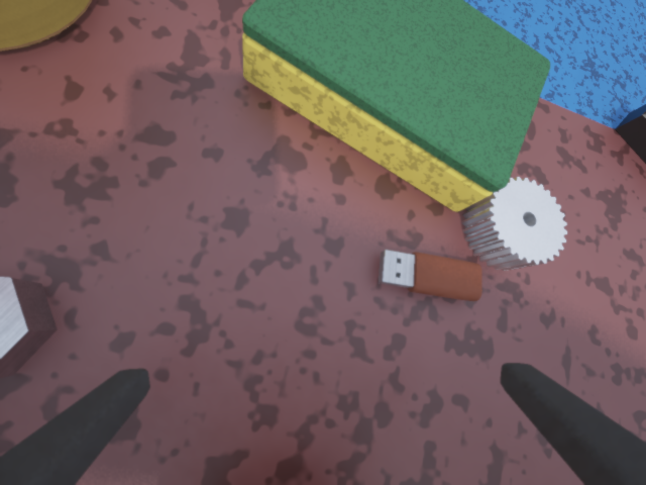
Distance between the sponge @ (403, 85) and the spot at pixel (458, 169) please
3.5cm
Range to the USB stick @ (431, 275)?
11.6cm
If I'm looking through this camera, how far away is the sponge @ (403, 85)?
10.9cm
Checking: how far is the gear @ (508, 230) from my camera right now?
11.9cm
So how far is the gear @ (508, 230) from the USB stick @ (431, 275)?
3.4cm
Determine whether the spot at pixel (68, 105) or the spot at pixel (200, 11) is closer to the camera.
the spot at pixel (68, 105)
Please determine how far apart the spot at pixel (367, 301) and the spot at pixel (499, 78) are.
9.8cm
